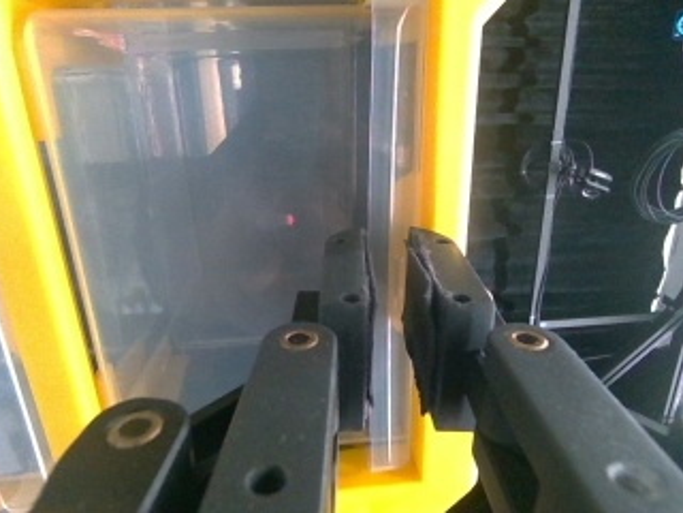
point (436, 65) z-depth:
0.09 m
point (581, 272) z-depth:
2.28 m
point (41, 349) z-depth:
0.11 m
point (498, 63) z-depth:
2.00 m
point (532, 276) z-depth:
2.25 m
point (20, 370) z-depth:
0.11 m
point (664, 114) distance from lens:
2.02 m
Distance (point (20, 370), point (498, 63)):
2.21 m
